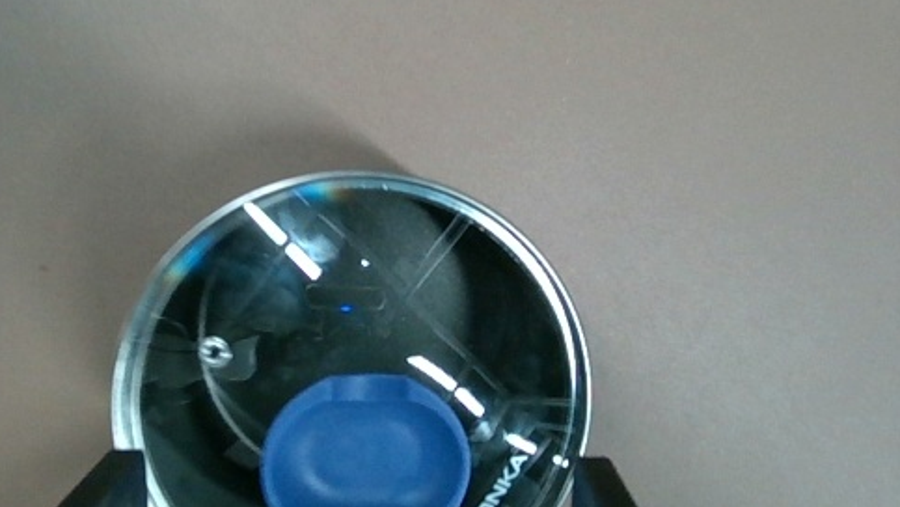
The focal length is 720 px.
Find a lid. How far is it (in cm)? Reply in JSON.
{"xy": [353, 397], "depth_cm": 21.0}
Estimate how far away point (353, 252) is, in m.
0.314
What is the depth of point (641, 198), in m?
0.346
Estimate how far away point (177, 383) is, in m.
0.280
